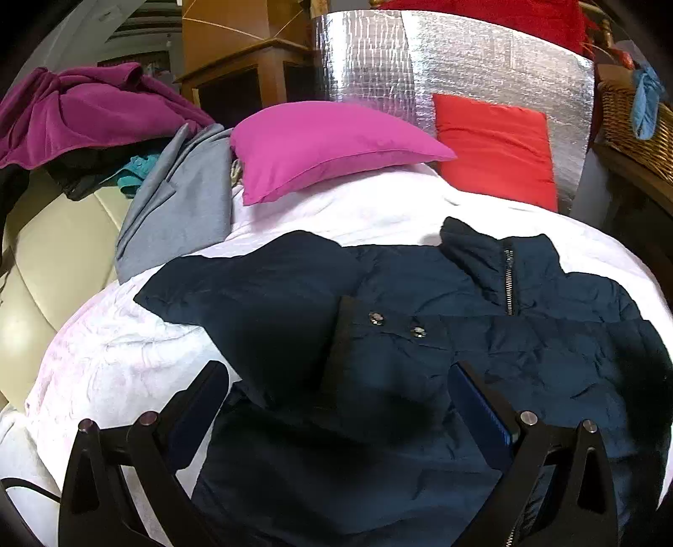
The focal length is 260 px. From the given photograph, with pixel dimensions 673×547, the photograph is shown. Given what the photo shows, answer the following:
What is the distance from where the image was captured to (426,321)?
0.223 metres

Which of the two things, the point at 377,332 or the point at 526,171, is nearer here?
the point at 377,332

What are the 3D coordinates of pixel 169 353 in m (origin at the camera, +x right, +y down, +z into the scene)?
(-0.184, 0.074, 0.233)

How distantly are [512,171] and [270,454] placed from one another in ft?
2.558

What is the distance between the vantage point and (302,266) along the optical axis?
0.227 m

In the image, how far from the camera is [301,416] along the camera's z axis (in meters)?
0.163

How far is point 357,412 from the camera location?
157 millimetres

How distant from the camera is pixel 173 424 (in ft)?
0.199

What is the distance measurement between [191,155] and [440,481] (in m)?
0.676

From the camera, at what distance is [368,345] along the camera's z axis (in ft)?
0.632

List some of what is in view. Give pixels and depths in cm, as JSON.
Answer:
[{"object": "pink pillow", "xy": [328, 147], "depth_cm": 36.4}, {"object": "white bedcover", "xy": [125, 358], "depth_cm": 23.3}, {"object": "dark navy jacket", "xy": [420, 358], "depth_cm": 18.9}]

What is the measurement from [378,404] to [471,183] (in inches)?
24.21

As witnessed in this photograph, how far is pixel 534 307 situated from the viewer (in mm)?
218

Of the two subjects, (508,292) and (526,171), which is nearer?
(508,292)

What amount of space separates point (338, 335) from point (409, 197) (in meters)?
0.346

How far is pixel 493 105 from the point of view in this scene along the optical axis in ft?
1.776

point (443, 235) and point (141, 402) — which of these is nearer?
point (141, 402)

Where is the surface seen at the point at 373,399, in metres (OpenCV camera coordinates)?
(0.025, 0.077, 0.163)
